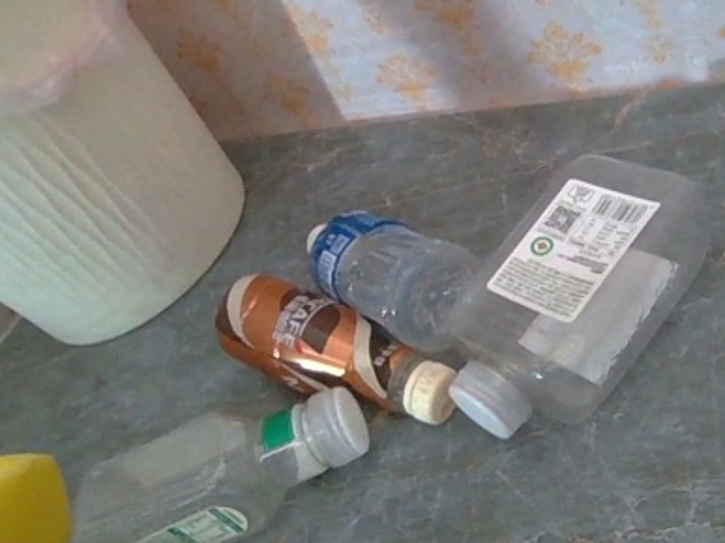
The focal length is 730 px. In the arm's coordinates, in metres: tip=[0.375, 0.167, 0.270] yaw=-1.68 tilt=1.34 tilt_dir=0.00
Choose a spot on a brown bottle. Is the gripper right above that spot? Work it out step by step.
Brown bottle: pixel (311, 341)
Where the gripper would land: below the image
Error right in the image ≈ -0.163 m
Error up in the image ≈ 0.227 m
Image right, in the arm's axes = (cos(yaw), sin(yaw)) = (cos(-1.68), sin(-1.68)) = (-0.109, -0.994)
Image up, in the arm's axes = (-sin(yaw), cos(yaw)) = (0.994, -0.109)
Move = error right * image right + error up * image up = -0.163 * (-0.109, -0.994) + 0.227 * (0.994, -0.109) = (0.243, 0.137) m
New position = tip + move = (0.375, 0.167) + (0.243, 0.137) = (0.618, 0.304) m
Distance to move = sqrt(0.243^2 + 0.137^2) = 0.279 m
Lined up (within 0.02 m)? 0.279 >= 0.02, so no
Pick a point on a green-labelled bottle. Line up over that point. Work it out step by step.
Green-labelled bottle: pixel (205, 497)
Where the gripper would land: below the image
Error right in the image ≈ -0.219 m
Error up in the image ≈ 0.145 m
Image right, in the arm's axes = (cos(yaw), sin(yaw)) = (cos(-1.68), sin(-1.68)) = (-0.109, -0.994)
Image up, in the arm's axes = (-sin(yaw), cos(yaw)) = (0.994, -0.109)
Move = error right * image right + error up * image up = -0.219 * (-0.109, -0.994) + 0.145 * (0.994, -0.109) = (0.168, 0.202) m
New position = tip + move = (0.375, 0.167) + (0.168, 0.202) = (0.543, 0.369) m
Distance to move = sqrt(0.168^2 + 0.202^2) = 0.263 m
Lined up to begin with (within 0.02 m)? 0.263 >= 0.02, so no
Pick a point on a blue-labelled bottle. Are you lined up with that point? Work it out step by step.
Blue-labelled bottle: pixel (379, 268)
Where the gripper would land: below the image
Error right in the image ≈ -0.111 m
Error up in the image ≈ 0.246 m
Image right, in the arm's axes = (cos(yaw), sin(yaw)) = (cos(-1.68), sin(-1.68)) = (-0.109, -0.994)
Image up, in the arm's axes = (-sin(yaw), cos(yaw)) = (0.994, -0.109)
Move = error right * image right + error up * image up = -0.111 * (-0.109, -0.994) + 0.246 * (0.994, -0.109) = (0.257, 0.084) m
New position = tip + move = (0.375, 0.167) + (0.257, 0.084) = (0.632, 0.251) m
Distance to move = sqrt(0.257^2 + 0.084^2) = 0.270 m
Lined up (within 0.02 m)? 0.270 >= 0.02, so no
